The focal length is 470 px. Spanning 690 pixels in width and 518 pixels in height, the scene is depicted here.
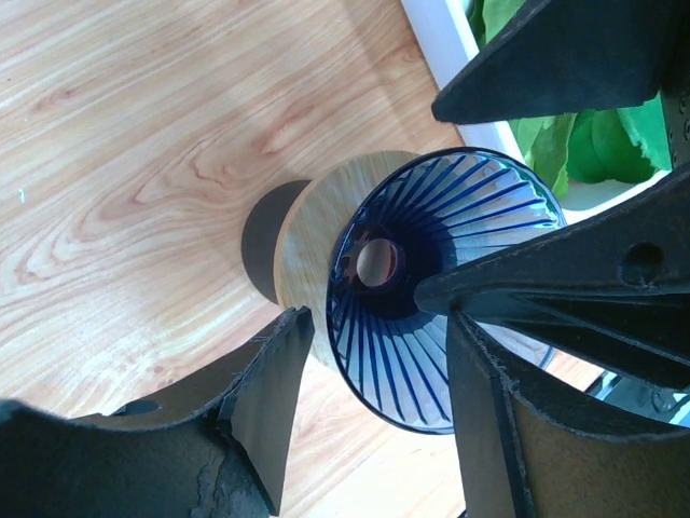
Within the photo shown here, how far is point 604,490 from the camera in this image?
0.048m

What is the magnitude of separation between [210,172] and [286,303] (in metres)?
0.156

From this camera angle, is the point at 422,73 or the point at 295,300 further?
the point at 422,73

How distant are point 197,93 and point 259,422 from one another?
259 millimetres

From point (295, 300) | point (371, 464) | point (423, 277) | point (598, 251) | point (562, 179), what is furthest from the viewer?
point (371, 464)

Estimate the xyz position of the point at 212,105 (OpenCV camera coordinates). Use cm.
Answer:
(-8.3, -9.7, 30.2)

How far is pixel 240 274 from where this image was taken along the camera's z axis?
322 millimetres

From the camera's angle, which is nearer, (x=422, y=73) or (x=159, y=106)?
(x=159, y=106)

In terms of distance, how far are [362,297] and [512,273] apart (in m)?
0.103

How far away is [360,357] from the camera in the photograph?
161 millimetres

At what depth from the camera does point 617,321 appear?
0.112 metres

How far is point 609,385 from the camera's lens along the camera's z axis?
46.0 centimetres

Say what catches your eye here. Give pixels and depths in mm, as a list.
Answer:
- blue ribbed cone (474, 206): 176 mm

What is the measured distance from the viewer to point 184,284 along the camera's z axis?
311 millimetres

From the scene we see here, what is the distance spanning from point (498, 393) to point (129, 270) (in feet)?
0.890

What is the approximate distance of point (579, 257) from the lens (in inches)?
3.69

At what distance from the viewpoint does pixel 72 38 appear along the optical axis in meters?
0.273

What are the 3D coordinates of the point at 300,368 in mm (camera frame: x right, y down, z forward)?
(-13, 32, 136)
